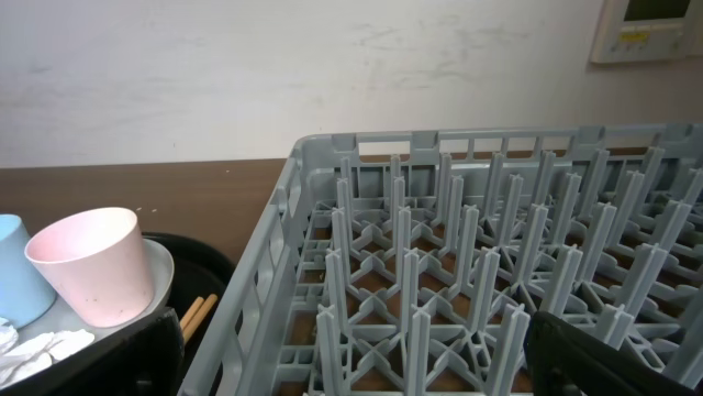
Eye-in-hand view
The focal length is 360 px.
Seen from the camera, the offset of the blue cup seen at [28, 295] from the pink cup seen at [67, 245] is 0.043 meters to the left, 0.045 meters down and 0.010 meters forward.
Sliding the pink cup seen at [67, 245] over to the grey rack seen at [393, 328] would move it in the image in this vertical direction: down.
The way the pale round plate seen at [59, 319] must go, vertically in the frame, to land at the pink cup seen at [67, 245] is up.
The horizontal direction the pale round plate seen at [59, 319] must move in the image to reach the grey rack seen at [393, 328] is right.
